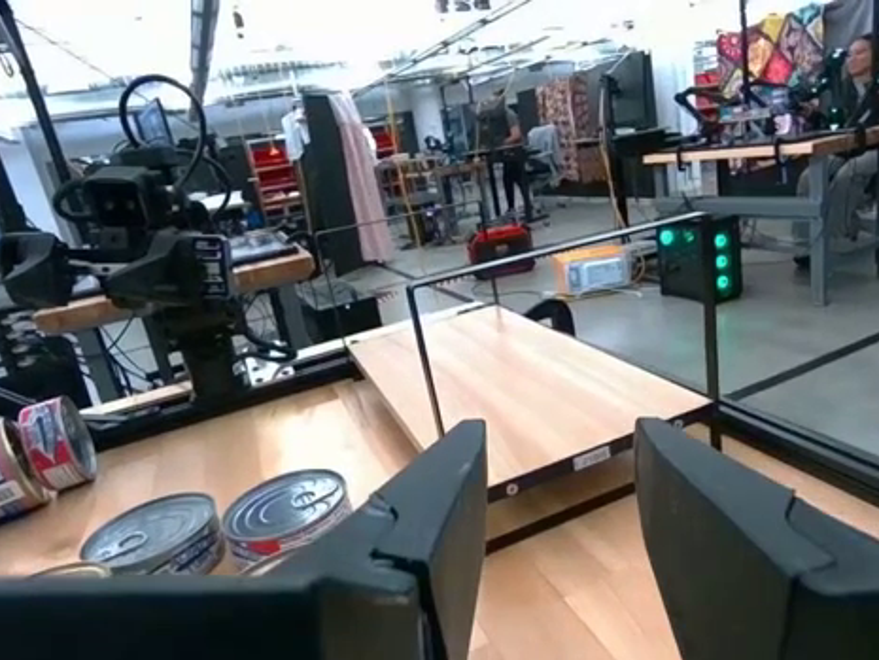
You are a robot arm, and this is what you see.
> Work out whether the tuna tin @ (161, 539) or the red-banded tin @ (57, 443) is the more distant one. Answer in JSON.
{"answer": "red-banded tin"}
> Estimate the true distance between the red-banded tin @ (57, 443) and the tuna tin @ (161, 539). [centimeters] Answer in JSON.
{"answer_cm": 24.7}
